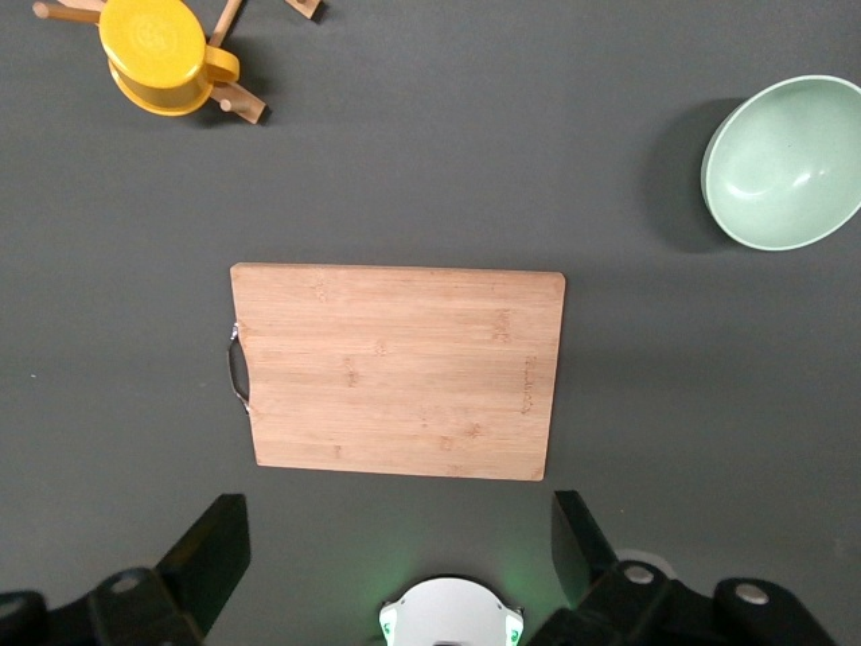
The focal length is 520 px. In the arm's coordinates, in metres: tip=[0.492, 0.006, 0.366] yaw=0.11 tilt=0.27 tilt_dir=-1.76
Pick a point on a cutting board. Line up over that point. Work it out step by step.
Cutting board: at (413, 370)
Spot straight below the gripper: (452, 264)
Offset right in the image ~ -0.041 m
Offset up in the image ~ -0.111 m
Image right, in the arm's axes = (cos(yaw), sin(yaw)) = (cos(0.11), sin(0.11)) = (0.994, 0.110)
Image up, in the arm's axes = (-sin(yaw), cos(yaw)) = (-0.110, 0.994)
Move = offset right * image right + offset up * image up = -0.041 * (0.994, 0.110) + (-0.111) * (-0.110, 0.994) = (-0.029, -0.115) m
Goal = tip + move = (0.492, 0.006) + (-0.029, -0.115) = (0.463, -0.109) m
Distance to move = sqrt((-0.029)**2 + (-0.115)**2) = 0.119 m
Lined up to begin with (within 0.02 m)? 0.119 >= 0.02, so no
